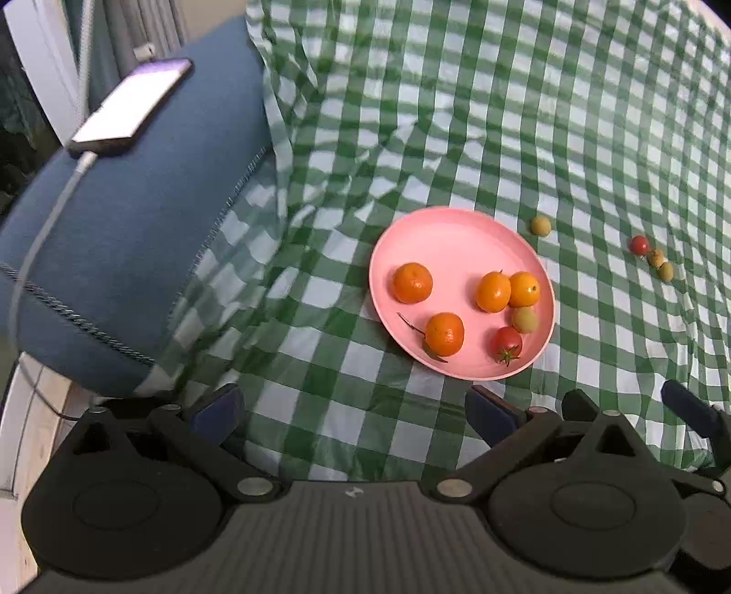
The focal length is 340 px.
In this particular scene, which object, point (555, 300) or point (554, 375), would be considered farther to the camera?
point (555, 300)

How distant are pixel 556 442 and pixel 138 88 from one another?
1.326ft

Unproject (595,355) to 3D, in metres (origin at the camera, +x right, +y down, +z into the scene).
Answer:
(0.265, 0.057, 0.306)

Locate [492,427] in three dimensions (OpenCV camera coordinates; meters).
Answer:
(0.049, 0.044, 0.109)

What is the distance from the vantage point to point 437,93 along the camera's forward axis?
0.470 m

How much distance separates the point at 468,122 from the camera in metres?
0.467

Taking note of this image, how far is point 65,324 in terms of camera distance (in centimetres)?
16.1

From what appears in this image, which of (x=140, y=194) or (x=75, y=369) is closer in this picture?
(x=75, y=369)

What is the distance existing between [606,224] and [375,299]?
39.0cm

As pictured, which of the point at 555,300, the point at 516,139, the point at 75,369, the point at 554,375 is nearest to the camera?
the point at 75,369

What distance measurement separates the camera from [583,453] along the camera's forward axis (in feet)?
0.203

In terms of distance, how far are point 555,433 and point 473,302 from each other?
10.30 inches

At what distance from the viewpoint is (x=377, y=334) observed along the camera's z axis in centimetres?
31.2

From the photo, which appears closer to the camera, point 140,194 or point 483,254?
point 140,194

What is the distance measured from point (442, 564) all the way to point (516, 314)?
0.308 meters

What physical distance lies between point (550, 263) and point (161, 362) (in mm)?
425

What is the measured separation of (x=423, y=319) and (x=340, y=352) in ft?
0.277

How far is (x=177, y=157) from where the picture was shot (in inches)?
9.60

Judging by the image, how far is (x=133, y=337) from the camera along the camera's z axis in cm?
21.5

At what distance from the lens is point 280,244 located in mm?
338

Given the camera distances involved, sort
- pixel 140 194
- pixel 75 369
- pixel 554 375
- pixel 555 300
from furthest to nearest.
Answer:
1. pixel 555 300
2. pixel 554 375
3. pixel 140 194
4. pixel 75 369

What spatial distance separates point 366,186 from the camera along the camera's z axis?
0.395m

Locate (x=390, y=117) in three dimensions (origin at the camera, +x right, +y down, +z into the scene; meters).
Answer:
(0.052, -0.286, 0.461)
